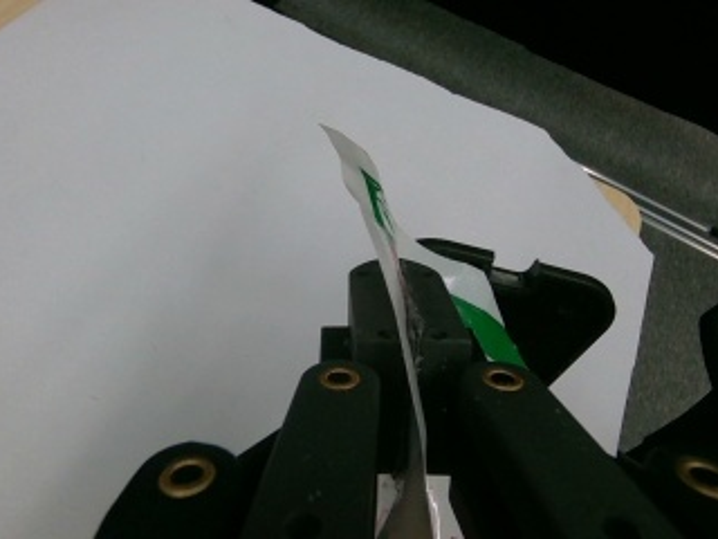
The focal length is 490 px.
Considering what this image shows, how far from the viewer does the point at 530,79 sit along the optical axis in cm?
145.2

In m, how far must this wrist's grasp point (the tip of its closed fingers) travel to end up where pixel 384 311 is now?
0.017

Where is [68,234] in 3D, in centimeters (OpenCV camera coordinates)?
(-17.7, -2.1, 28.9)

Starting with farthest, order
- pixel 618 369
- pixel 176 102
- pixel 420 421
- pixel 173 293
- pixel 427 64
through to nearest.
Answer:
pixel 427 64 > pixel 176 102 > pixel 618 369 > pixel 173 293 > pixel 420 421

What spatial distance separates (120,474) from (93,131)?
22.4 centimetres

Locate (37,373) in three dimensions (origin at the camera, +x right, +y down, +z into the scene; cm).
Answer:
(-17.1, 5.5, 25.1)

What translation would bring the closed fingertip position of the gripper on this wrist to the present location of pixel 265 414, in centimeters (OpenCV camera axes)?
(-5.8, 7.2, 14.9)

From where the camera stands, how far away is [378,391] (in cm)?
7.0

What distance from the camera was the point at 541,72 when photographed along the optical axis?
1.475m

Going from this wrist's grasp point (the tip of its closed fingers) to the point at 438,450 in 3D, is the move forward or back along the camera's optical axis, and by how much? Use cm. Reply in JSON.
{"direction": "back", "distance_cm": 3.0}

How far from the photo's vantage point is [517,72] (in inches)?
57.30

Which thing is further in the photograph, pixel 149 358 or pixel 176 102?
pixel 176 102

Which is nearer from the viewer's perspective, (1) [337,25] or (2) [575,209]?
(2) [575,209]

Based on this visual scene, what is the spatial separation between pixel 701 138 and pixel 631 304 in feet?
4.822

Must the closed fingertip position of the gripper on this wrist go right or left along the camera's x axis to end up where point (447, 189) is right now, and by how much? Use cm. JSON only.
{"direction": "right", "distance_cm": 5.6}

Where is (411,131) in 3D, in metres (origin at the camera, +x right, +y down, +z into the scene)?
(0.040, -0.105, 0.372)

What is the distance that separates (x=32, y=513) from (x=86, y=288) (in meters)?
0.117

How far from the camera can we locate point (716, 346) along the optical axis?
32.9 centimetres

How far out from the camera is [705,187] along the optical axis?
4.501 ft

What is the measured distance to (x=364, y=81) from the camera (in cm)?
38.9

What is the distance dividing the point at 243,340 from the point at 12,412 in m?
0.121

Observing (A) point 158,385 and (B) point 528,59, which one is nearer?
(A) point 158,385

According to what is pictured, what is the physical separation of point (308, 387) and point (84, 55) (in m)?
0.389

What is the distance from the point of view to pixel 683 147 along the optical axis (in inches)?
56.42

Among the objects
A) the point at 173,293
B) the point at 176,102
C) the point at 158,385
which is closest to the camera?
the point at 158,385

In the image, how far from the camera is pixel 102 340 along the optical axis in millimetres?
264

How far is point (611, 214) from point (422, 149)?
0.488ft
